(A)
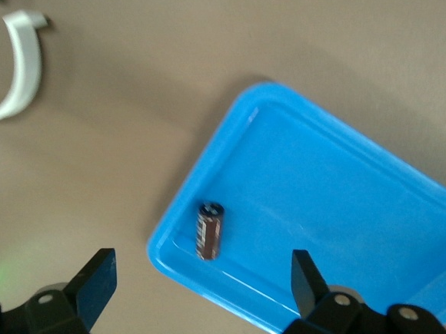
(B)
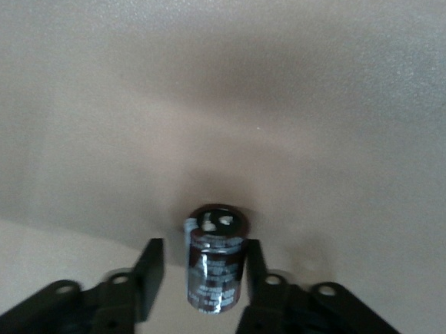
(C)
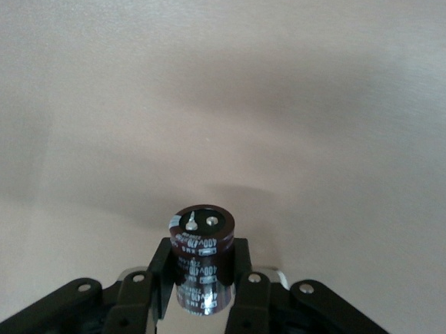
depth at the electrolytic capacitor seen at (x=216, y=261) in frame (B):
13 cm
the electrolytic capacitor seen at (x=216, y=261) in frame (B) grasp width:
3 cm
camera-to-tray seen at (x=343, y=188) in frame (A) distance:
32 cm
